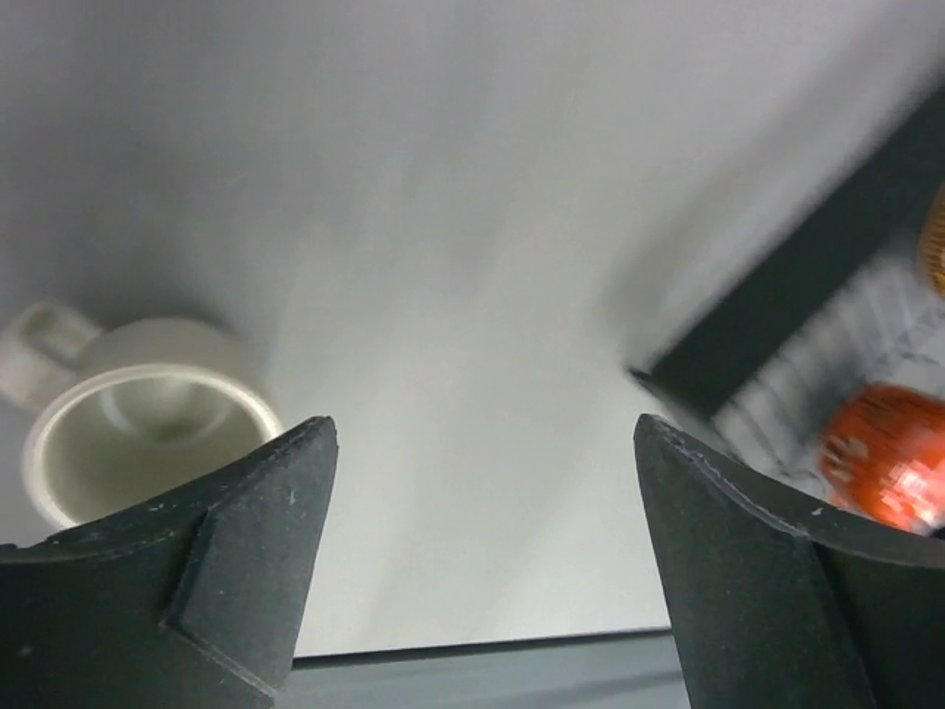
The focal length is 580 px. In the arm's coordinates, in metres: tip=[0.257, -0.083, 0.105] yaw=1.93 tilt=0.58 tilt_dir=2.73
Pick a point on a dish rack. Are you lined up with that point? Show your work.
Dish rack: pixel (837, 279)
Spot straight below the gripper: (385, 304)
Gap right in the picture ≈ 0.175 m
Gap up in the picture ≈ 0.005 m
Picture right, in the arm's axes = (cos(yaw), sin(yaw)) = (cos(1.93), sin(1.93)) = (-0.352, 0.936)
Picture up, in the arm's axes = (-sin(yaw), cos(yaw)) = (-0.936, -0.352)
Move = gap right × picture right + gap up × picture up = 0.175 × (-0.352, 0.936) + 0.005 × (-0.936, -0.352) = (-0.066, 0.162) m
New position = tip + move = (0.257, -0.083) + (-0.066, 0.162) = (0.191, 0.079) m
Length of the move = √((-0.066)² + 0.162²) = 0.175 m
Lined up (within 0.02 m)? 0.175 ≥ 0.02, so no
